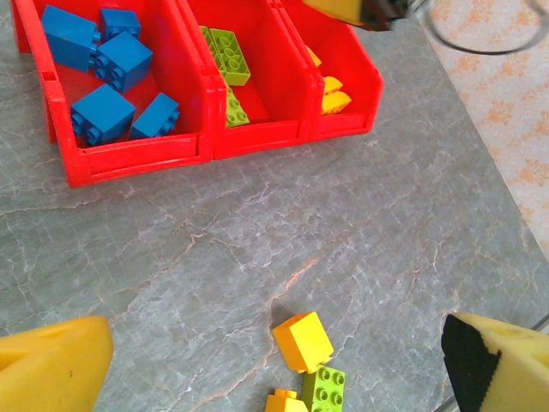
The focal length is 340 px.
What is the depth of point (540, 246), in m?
0.64
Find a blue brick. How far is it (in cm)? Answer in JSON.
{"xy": [123, 60], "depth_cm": 29.8}
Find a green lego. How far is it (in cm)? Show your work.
Location: (324, 385)
Edges: (303, 387), (343, 391)
Apparent span = sqrt((343 - 303)^2 + (391 - 387)^2) = 40 px
Physical span: about 3.6 cm
Depth = focal length * physical span / apparent span = 340 * 3.6 / 40 = 30.6 cm
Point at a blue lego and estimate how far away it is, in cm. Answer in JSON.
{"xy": [101, 116], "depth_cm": 26.9}
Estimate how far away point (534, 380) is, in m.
0.06
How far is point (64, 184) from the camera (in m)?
0.27
